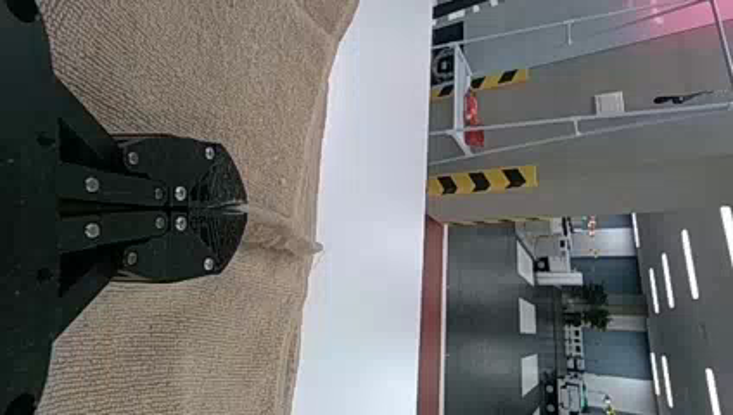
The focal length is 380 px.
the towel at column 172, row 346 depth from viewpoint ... 7.3 in
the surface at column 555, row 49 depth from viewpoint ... 81.6 in
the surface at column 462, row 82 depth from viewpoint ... 80.8 in
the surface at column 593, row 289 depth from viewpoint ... 463.2 in
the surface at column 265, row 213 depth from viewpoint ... 9.0 in
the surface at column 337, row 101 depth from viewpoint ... 13.7 in
